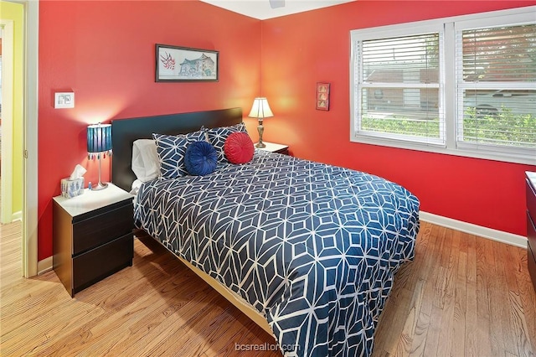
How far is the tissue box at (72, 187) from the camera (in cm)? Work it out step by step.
Edges: (60, 187), (84, 187)
Physical span ≈ 19.2 cm
Span in pixels = 84 - 60 = 24 px
Focal length ≈ 300 px
Depth = focal length × physical span / span in pixels = 300 × 19.2 / 24 = 240.0 cm
